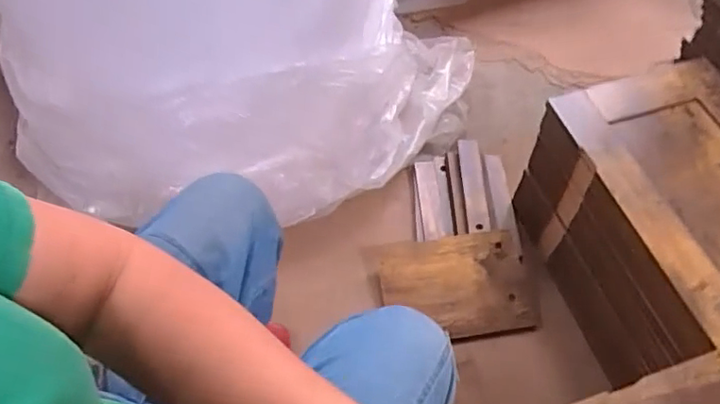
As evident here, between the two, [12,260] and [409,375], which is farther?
[409,375]

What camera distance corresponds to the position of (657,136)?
846 millimetres

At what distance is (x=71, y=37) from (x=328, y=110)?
405mm

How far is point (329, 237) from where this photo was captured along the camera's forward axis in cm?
106.0

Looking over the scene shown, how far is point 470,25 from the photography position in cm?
165.2

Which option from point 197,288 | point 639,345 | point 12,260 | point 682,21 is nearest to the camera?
point 12,260

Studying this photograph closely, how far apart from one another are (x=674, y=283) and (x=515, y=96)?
98.2 centimetres

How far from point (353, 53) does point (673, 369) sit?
0.684 metres

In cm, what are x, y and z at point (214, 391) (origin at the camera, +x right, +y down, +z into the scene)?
(-8.0, 10.4, 31.4)

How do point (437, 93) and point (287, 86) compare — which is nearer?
point (287, 86)

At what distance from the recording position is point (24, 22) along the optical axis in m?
0.860

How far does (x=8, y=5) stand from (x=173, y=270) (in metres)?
0.718

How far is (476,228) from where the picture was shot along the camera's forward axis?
3.488 ft

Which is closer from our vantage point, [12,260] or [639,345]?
[12,260]

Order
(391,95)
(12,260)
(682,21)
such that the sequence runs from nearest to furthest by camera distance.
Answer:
(12,260)
(391,95)
(682,21)

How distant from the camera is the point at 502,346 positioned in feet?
3.151

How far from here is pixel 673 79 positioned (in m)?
0.900

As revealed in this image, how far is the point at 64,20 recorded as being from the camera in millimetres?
845

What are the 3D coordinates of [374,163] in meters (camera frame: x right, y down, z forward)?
(0.029, -0.077, 1.153)

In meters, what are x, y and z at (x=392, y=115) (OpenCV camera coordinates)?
(0.069, -0.183, 1.214)

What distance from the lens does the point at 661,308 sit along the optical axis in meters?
0.779

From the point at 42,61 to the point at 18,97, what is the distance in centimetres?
9.6

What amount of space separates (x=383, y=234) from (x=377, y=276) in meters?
0.087
